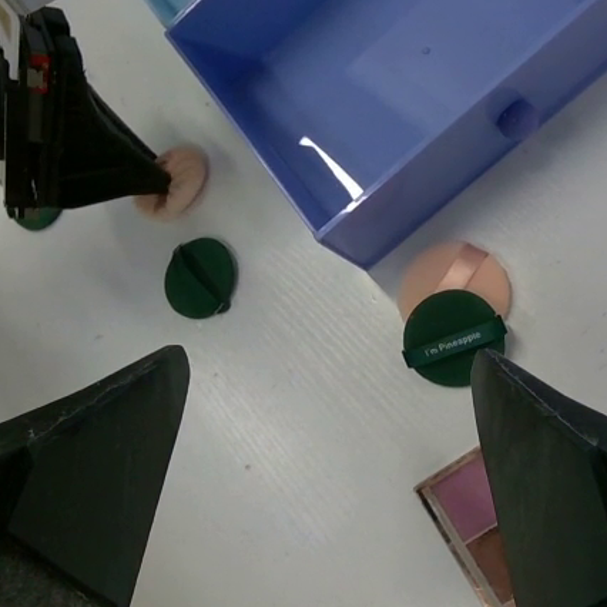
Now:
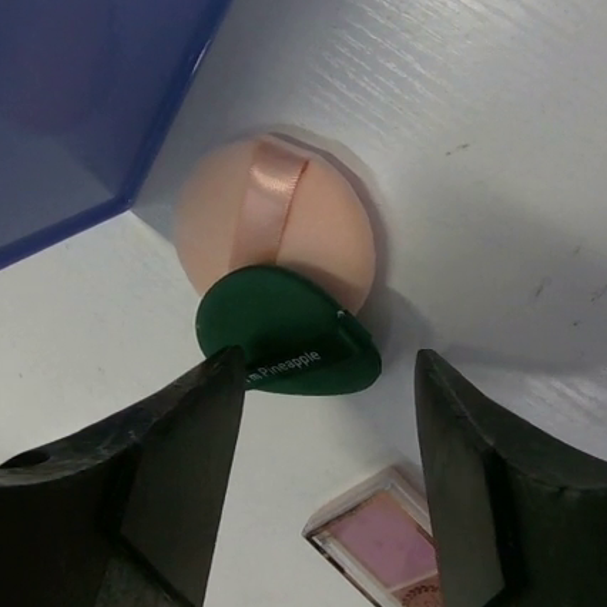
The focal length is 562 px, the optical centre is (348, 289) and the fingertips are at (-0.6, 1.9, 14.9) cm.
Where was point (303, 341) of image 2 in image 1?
[471, 326]
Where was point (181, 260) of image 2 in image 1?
[394, 299]
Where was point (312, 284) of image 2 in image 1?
[484, 301]
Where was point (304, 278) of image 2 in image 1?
[480, 297]
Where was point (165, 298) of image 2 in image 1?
[367, 325]
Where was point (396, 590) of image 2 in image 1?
[470, 542]
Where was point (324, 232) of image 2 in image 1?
[489, 284]
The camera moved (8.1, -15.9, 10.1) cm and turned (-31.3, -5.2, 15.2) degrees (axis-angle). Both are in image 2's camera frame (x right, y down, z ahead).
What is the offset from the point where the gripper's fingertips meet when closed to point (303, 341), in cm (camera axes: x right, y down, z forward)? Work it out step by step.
In image 1: (471, 326)
Lens distortion: small
With the camera's turn undone = (471, 326) rotated by (31.3, 5.2, -15.2) degrees = (509, -54)
Parallax in y = -54 - 341 = -395 px
Pixels from centre = -54 - 289 = -343 px
Depth = (focal length * move down - pixels from centre * move ahead) / parallax = (562 * (-15.9) - (-343) * 10.1) / (-395) = (-8935.8 - (-3464.3)) / (-395) = -5471.5 / (-395) = 13.9 cm
Right of the camera = (x - centre x) * depth / focal length = (303 - 348) * 13.9 / 562 = -1.1 cm
Down from the camera = (y - centre y) * depth / focal length = (341 - 289) * 13.9 / 562 = 1.3 cm
Offset = (right, down, depth) - fingertips = (-1.1, 1.3, 13.9) - (-0.6, 1.9, 14.9) = (-0.5, -0.6, -1.0) cm
Would closing now pinch that exact spot? maybe
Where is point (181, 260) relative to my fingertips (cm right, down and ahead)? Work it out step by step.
In image 1: (394, 299)
Lens distortion: small
With the camera's turn undone = (394, 299) rotated by (31.3, 5.2, -15.2) degrees = (413, -61)
Parallax in y = -61 - 260 = -321 px
Pixels from centre = -61 - 289 = -350 px
Depth = (focal length * move down - pixels from centre * move ahead) / parallax = (562 * (-15.9) - (-350) * 10.1) / (-321) = (-8935.8 - (-3535)) / (-321) = -5400.8 / (-321) = 16.8 cm
Right of the camera = (x - centre x) * depth / focal length = (181 - 348) * 16.8 / 562 = -5.0 cm
Down from the camera = (y - centre y) * depth / focal length = (260 - 289) * 16.8 / 562 = -0.9 cm
Offset = (right, down, depth) - fingertips = (-5.0, -0.9, 16.8) - (-0.6, 1.9, 14.9) = (-4.4, -2.8, 1.9) cm
Would closing now pinch that exact spot? no
